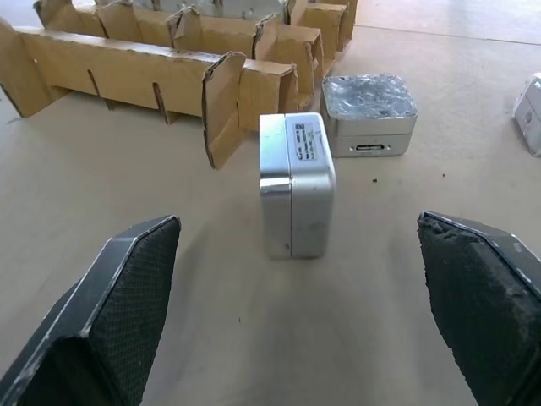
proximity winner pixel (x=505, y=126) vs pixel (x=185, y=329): Pixel (x=185, y=329)
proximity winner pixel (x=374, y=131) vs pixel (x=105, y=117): Pixel (x=374, y=131)
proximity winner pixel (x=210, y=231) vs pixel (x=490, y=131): Pixel (x=210, y=231)
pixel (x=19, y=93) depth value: 19.4 centimeters
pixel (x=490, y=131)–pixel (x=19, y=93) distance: 26.4 centimeters
